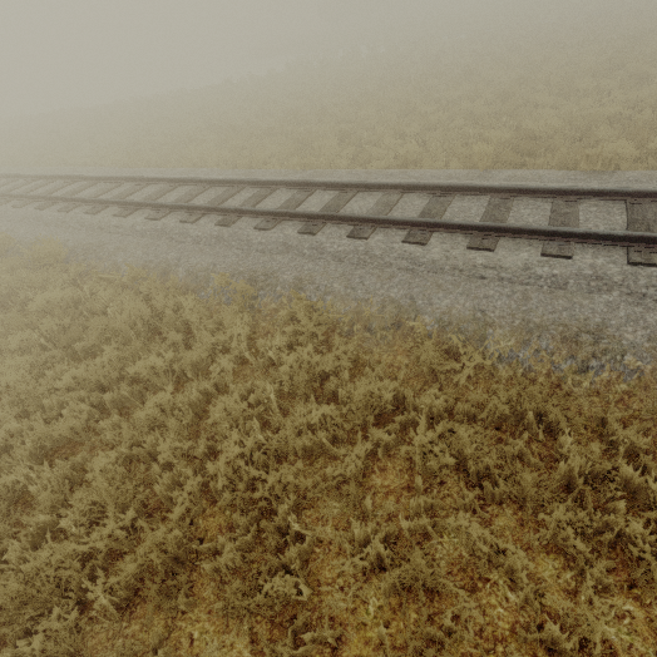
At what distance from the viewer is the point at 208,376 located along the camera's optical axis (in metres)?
6.22

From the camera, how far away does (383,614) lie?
3526 mm

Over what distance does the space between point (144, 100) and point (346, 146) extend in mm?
24135

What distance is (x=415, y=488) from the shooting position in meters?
4.26

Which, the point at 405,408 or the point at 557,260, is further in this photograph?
the point at 557,260

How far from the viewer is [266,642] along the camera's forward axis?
3.26 meters

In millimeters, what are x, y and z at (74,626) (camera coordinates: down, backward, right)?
(2812, -3860, -2395)

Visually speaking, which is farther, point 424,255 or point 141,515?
point 424,255

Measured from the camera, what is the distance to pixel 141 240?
9.32 meters

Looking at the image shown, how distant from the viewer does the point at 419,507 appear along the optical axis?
404 cm

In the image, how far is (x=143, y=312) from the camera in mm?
7033

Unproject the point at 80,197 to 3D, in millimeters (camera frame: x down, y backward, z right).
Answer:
(-3703, -11377, -6980)

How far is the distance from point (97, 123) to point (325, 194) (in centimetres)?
2224

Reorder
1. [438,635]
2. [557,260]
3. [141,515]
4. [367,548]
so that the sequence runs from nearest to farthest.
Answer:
1. [438,635]
2. [367,548]
3. [141,515]
4. [557,260]

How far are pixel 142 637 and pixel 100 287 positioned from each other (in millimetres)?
6180

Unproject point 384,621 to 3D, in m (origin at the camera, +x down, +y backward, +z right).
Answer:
(2.53, -3.49, 0.49)

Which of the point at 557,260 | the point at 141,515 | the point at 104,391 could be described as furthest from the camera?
the point at 104,391

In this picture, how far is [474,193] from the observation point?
7.74m

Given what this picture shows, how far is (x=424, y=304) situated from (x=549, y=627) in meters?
3.83

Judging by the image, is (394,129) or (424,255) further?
(394,129)

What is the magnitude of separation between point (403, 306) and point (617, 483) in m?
3.21

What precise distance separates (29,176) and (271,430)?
15.4 meters

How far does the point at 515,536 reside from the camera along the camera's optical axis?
3811mm
